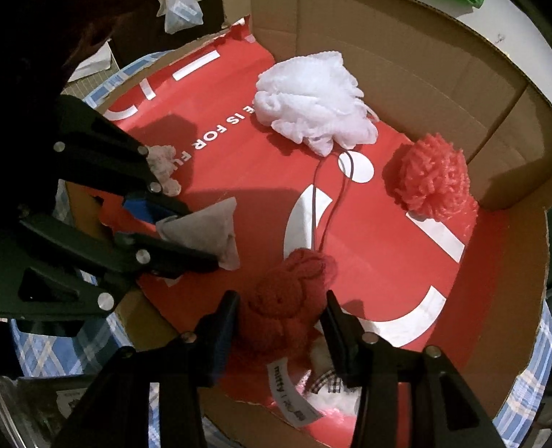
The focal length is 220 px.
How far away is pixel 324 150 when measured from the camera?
156 mm

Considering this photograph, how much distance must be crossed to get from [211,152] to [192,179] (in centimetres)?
3.0

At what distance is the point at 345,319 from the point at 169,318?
9.8 cm

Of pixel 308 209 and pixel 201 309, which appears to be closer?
pixel 201 309

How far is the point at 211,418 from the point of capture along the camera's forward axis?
7.1 centimetres

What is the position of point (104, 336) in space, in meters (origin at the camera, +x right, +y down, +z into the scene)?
(-0.135, 0.085, 0.118)

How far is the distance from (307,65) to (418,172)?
0.105 m

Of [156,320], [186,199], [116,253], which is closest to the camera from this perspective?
[116,253]

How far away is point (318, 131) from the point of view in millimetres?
139

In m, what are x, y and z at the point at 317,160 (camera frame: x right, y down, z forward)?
(0.032, -0.050, 0.168)

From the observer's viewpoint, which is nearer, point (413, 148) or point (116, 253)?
point (116, 253)

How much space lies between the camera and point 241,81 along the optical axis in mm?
209

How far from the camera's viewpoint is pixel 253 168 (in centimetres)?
16.7

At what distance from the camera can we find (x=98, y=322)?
4.82 inches

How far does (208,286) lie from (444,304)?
0.555ft

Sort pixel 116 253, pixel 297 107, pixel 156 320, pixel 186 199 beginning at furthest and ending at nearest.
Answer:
1. pixel 186 199
2. pixel 297 107
3. pixel 156 320
4. pixel 116 253

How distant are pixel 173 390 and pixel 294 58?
19.9 centimetres

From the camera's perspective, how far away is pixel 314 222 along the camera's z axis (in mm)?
147

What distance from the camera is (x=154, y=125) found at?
178 millimetres

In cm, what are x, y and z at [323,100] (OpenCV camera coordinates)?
(3.0, -8.0, 12.5)

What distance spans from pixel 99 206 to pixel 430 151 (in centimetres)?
26.3

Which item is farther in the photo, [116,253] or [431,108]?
[431,108]

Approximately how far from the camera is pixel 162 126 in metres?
0.181
